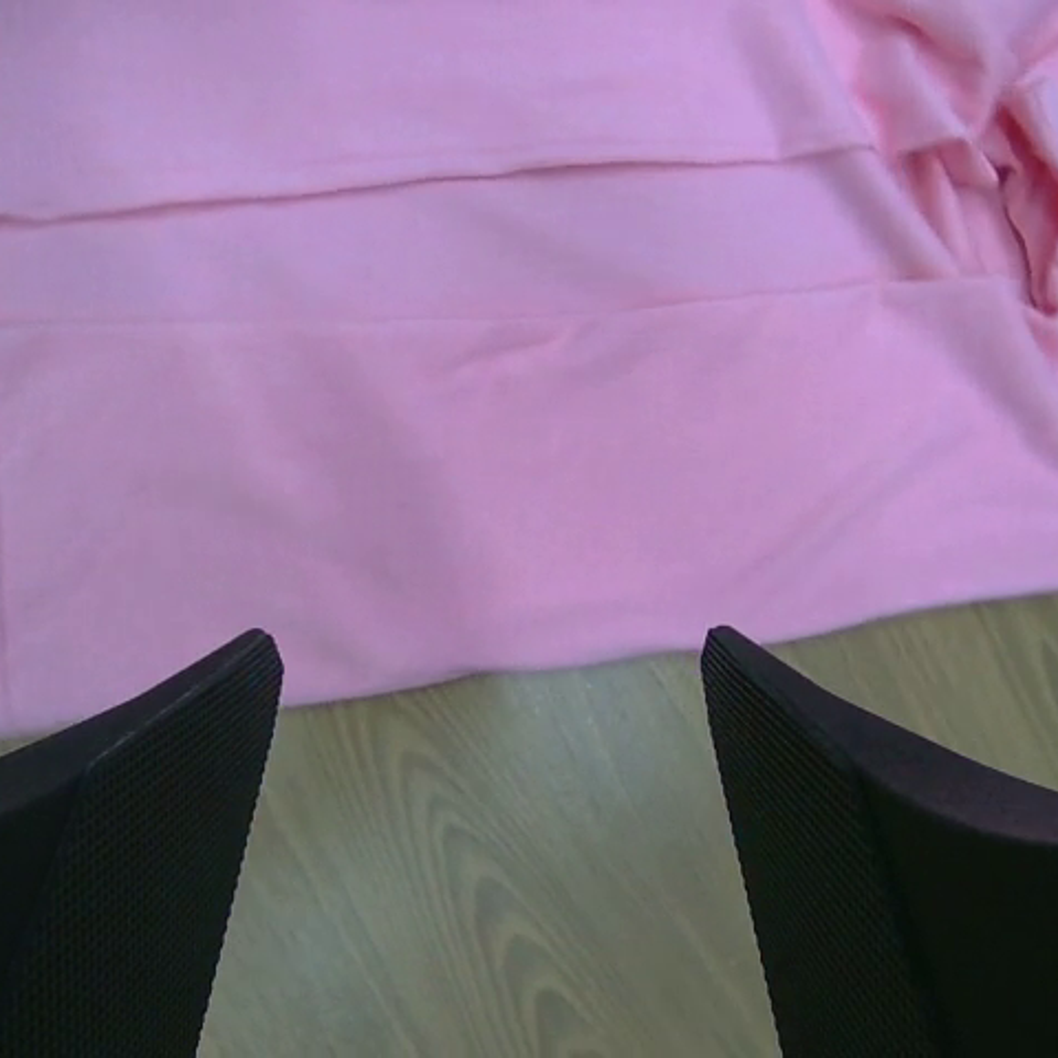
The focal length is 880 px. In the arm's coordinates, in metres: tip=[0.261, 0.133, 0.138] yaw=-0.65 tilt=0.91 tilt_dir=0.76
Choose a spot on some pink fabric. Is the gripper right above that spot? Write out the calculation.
Pink fabric: at (433, 340)
Going straight down, the gripper lands at: (427, 608)
Offset right in the image ≈ 0.002 m
Offset up in the image ≈ 0.081 m
Image right, in the arm's axes = (cos(yaw), sin(yaw)) = (cos(-0.65), sin(-0.65)) = (0.796, -0.605)
Image up, in the arm's axes = (-sin(yaw), cos(yaw)) = (0.605, 0.796)
Move = offset right × image right + offset up × image up = 0.002 × (0.796, -0.605) + 0.081 × (0.605, 0.796) = (0.051, 0.063) m
Target = tip + move = (0.261, 0.133) + (0.051, 0.063) = (0.312, 0.196) m
Length of the move = √(0.051² + 0.063²) = 0.081 m
Lined up (within 0.02 m)? 0.081 ≥ 0.02, so no
